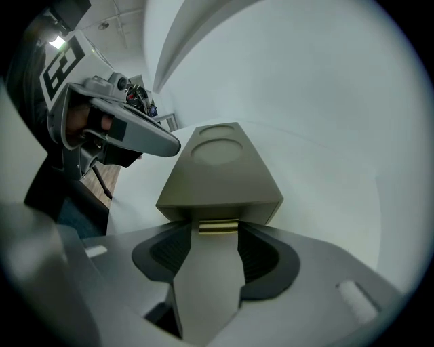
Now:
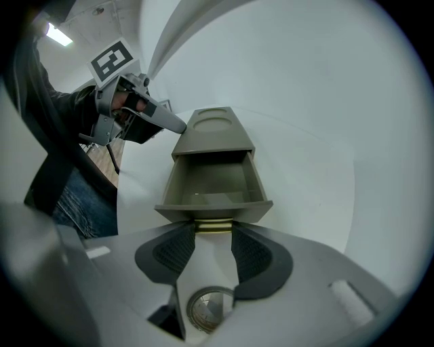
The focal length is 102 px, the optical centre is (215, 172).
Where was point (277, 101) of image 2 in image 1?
[289, 114]
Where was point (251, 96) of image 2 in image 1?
[259, 109]
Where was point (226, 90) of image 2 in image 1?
[232, 103]
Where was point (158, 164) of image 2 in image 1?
[154, 195]
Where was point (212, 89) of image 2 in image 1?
[217, 102]
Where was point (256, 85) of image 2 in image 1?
[264, 97]
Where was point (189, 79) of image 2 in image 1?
[193, 93]
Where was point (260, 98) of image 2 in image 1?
[268, 111]
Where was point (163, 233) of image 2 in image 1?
on the gripper
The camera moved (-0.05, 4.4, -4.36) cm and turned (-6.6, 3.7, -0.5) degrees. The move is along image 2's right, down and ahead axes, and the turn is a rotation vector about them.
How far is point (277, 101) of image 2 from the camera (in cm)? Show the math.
Same point in image 1: (289, 114)
Lens distortion: too large to triangulate
Estimated depth ≈ 33.8 cm
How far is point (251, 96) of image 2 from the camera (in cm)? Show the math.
Same point in image 1: (259, 109)
Lens distortion: too large to triangulate
Estimated depth ≈ 42.4 cm
